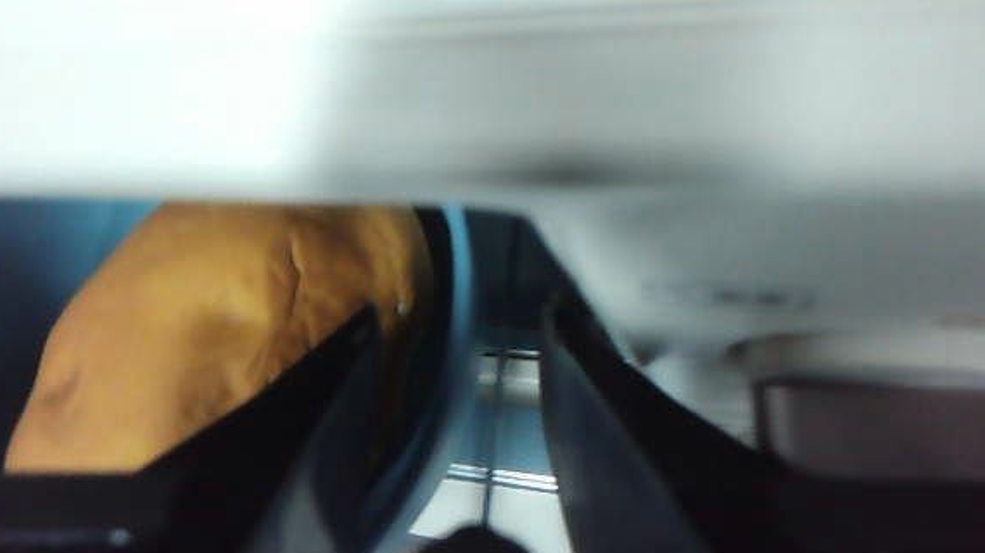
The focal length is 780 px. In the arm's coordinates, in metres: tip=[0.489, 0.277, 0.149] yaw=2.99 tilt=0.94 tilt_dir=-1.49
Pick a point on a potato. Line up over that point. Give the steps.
Potato: pixel (225, 336)
Where the gripper would land: (460, 325)
Gap right in the picture ≈ -0.036 m
Gap up in the picture ≈ -0.003 m
Picture right, in the arm's axes = (cos(yaw), sin(yaw)) = (cos(2.99), sin(2.99)) = (-0.989, 0.151)
Picture up, in the arm's axes = (-sin(yaw), cos(yaw)) = (-0.151, -0.989)
Move = gap right * picture right + gap up * picture up = -0.036 * (-0.989, 0.151) + (-0.003) * (-0.151, -0.989) = (0.036, -0.002) m
Target = tip + move = (0.489, 0.277) + (0.036, -0.002) = (0.525, 0.275) m
Distance to move = sqrt(0.036^2 + (-0.002)^2) = 0.036 m
Lined up to begin with (within 0.02 m)? 0.036 >= 0.02, so no
